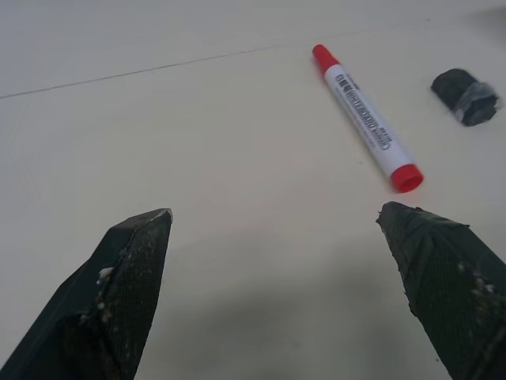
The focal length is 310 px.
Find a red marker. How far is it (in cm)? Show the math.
Location: (396, 162)
Endpoints: (353, 124), (376, 110)
Apparent span = sqrt((376 - 353)^2 + (124 - 110)^2) = 27 px
Real span ≈ 1.5 cm
Depth = focal length * real span / apparent span = 310 * 1.5 / 27 = 17.2 cm
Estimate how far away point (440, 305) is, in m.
0.072
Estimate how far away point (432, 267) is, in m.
0.075
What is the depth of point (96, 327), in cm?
5.7
